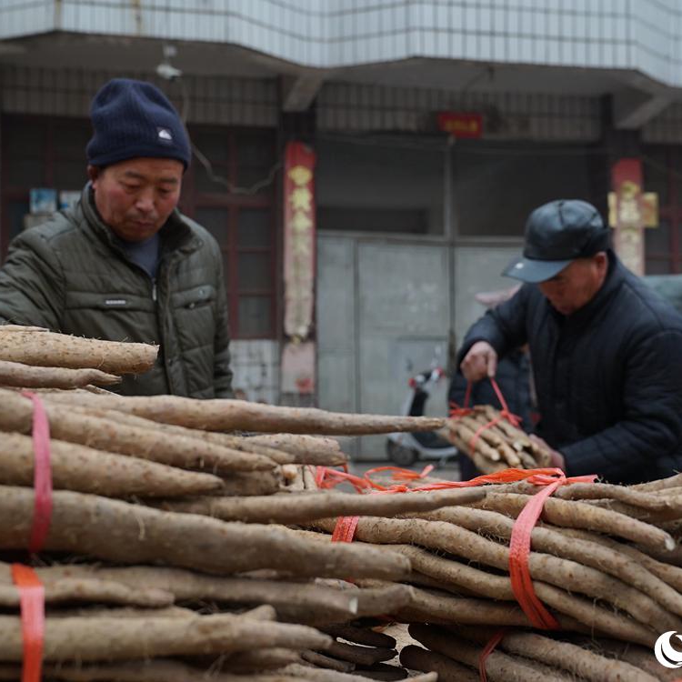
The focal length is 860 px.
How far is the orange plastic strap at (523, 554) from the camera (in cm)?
157.1
